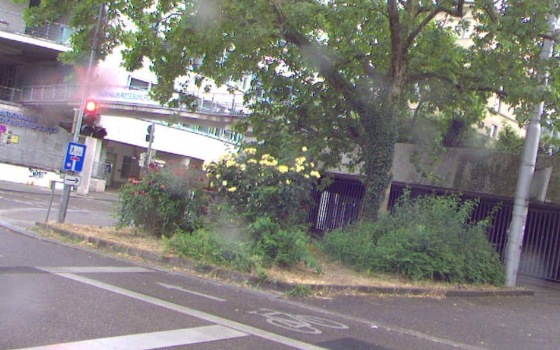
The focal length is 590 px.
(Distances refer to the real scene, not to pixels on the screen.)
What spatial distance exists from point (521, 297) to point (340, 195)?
15060 mm

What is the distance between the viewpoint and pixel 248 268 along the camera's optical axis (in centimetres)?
1040

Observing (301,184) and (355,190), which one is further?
(355,190)

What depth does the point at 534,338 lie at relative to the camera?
8104 millimetres

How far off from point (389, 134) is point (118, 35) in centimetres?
826

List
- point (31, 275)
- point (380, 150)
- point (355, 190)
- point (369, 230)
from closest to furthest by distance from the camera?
point (31, 275) < point (369, 230) < point (380, 150) < point (355, 190)

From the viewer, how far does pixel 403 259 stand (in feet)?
40.0

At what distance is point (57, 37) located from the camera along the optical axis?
151 feet

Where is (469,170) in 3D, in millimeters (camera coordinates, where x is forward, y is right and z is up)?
(20886, 6991, 189)

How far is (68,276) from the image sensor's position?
30.0ft

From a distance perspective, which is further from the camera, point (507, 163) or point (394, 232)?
point (507, 163)

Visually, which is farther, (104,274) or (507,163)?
(507,163)

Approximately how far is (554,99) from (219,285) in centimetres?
728

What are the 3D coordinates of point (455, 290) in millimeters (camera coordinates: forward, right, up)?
(12142, 3783, -2399)

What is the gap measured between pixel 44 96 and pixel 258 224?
3207cm

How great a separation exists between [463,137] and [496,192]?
9.63ft

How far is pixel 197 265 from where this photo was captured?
35.7ft

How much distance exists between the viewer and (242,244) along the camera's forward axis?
435 inches

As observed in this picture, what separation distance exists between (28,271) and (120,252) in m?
3.25

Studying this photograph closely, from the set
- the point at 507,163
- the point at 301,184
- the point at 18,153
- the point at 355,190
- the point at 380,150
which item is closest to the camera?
the point at 301,184

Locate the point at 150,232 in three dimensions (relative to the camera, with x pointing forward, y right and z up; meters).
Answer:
(14.25, -2.93, -1.29)

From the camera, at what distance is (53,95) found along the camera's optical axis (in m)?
38.4

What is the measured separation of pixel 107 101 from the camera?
3368cm
